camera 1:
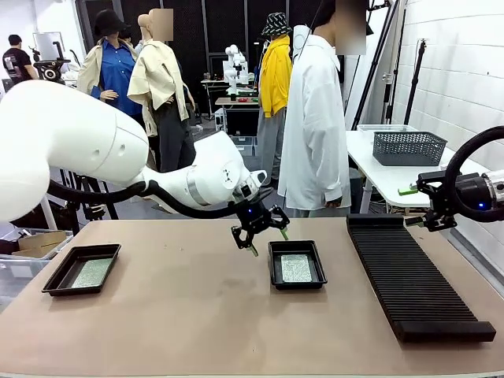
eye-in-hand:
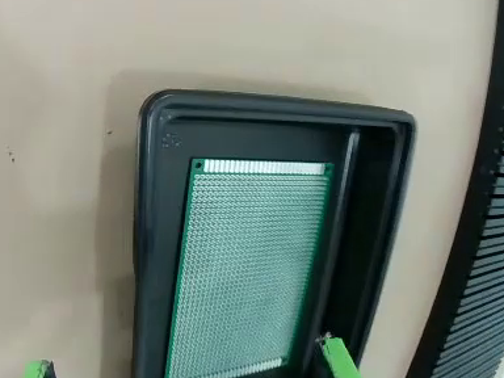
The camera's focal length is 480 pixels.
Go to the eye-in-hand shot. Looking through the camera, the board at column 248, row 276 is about 22.4 cm away.
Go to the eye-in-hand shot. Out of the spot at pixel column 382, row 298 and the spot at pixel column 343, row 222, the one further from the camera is the spot at pixel column 382, row 298.
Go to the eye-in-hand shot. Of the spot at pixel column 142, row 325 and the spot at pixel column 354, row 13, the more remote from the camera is the spot at pixel column 354, row 13.
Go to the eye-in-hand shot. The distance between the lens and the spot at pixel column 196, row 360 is 21.9 cm.
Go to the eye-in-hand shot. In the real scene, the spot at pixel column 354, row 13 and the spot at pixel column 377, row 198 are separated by 9.1 cm, point to point.
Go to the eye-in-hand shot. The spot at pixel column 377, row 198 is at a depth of 22.9 cm.
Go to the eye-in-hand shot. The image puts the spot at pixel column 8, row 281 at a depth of 15.8 cm.
